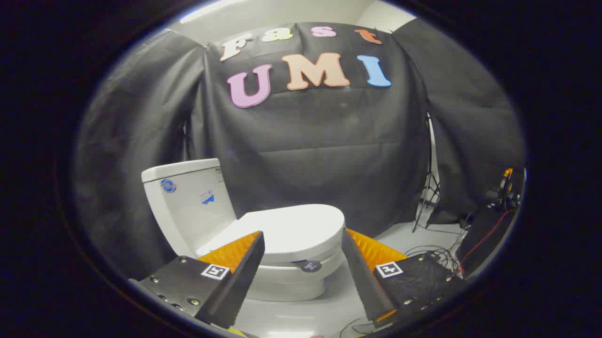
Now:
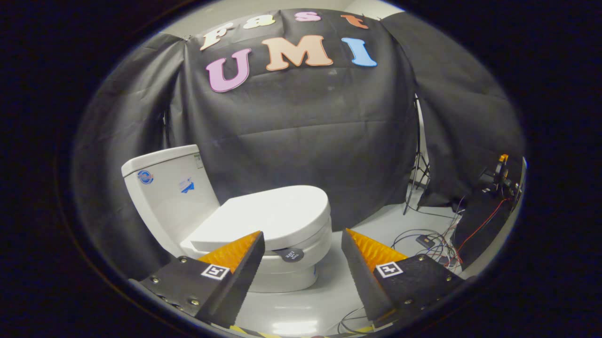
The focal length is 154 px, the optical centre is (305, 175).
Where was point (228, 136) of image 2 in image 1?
[248, 152]
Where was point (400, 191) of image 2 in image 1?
[410, 210]
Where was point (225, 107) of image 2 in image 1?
[246, 123]
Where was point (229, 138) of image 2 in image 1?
[249, 154]
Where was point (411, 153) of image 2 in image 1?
[423, 173]
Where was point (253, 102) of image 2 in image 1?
[273, 121]
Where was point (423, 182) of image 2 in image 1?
[433, 201]
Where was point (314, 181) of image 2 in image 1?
[330, 201]
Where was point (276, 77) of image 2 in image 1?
[296, 96]
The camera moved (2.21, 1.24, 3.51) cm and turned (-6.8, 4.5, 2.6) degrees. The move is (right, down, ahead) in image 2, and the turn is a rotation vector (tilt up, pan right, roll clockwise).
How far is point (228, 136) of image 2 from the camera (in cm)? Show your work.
In image 1: (248, 152)
Lens distortion: too large to triangulate
Depth: about 72.0 cm
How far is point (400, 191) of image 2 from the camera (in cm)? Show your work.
In image 1: (410, 210)
Lens distortion: too large to triangulate
Depth: about 91.9 cm
